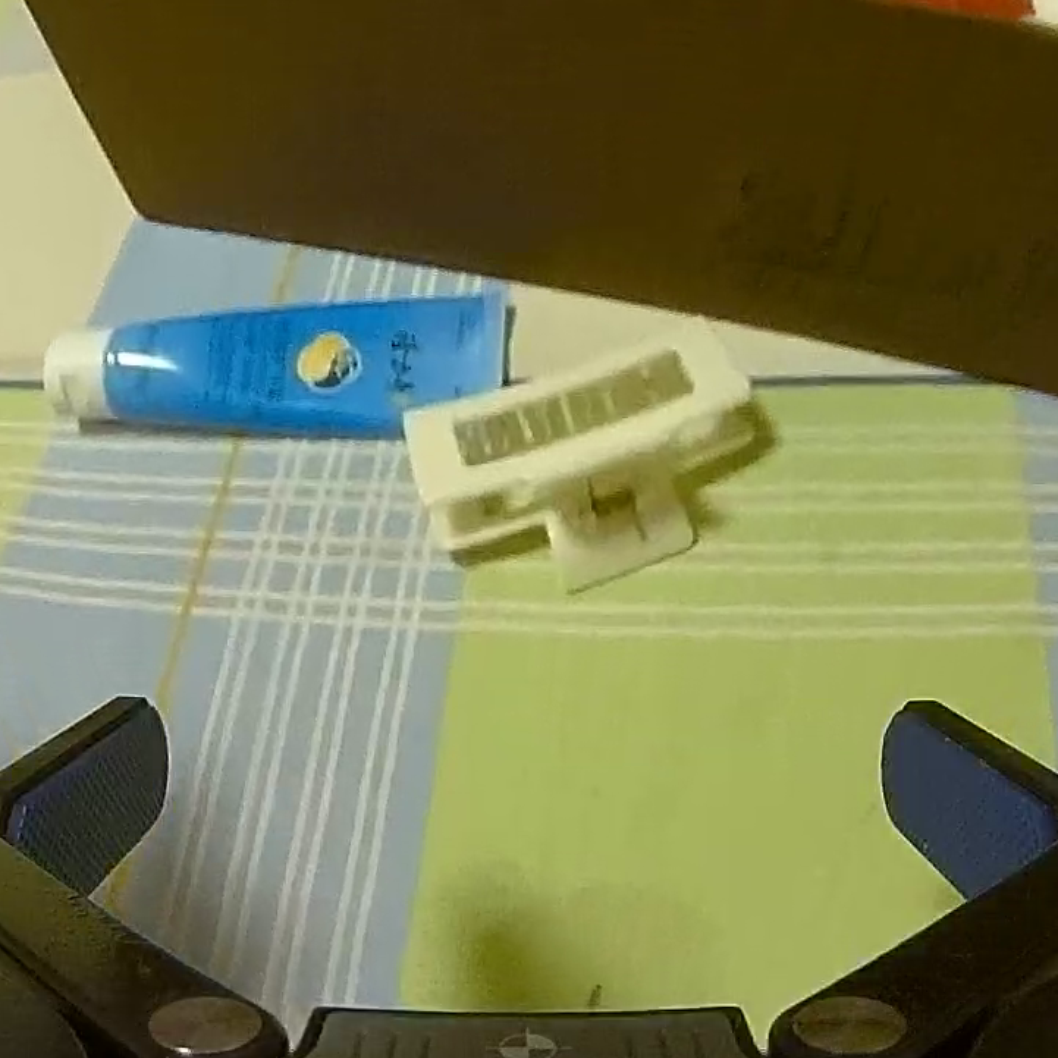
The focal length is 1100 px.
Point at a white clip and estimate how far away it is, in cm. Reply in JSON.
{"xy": [581, 454], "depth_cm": 26.5}
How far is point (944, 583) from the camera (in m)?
0.26
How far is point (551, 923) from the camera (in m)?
0.23
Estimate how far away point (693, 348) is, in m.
0.28
